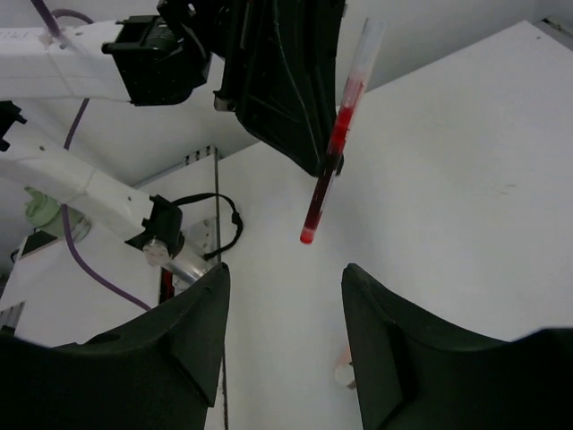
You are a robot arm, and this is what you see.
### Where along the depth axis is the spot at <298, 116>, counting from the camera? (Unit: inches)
8.9

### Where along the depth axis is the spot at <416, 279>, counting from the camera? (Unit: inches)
19.0

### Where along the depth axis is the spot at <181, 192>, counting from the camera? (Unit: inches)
31.3

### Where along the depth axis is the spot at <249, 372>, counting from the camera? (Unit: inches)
19.8

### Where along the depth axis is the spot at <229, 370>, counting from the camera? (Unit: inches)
20.3

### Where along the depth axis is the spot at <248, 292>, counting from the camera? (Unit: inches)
22.9

